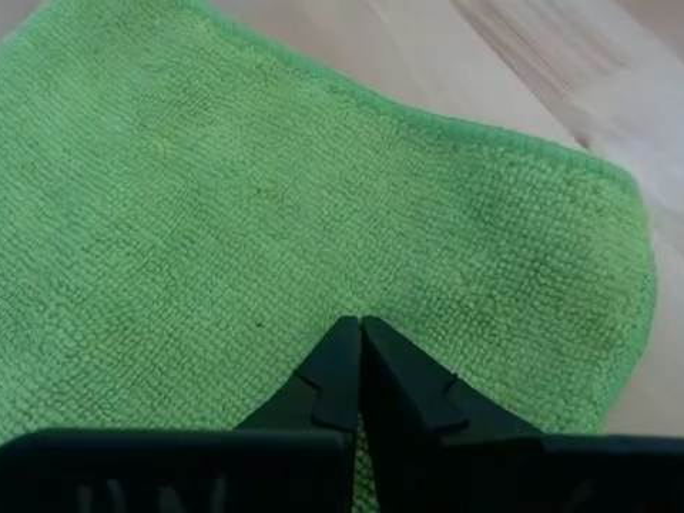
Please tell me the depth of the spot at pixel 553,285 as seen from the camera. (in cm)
Around 11.3 cm.
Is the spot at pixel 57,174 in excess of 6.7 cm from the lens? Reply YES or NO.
YES.
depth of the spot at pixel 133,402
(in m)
I'd estimate 0.104 m.
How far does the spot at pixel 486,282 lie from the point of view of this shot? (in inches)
Roughly 4.5 in from the viewpoint.
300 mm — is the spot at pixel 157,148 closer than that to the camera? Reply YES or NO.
YES.
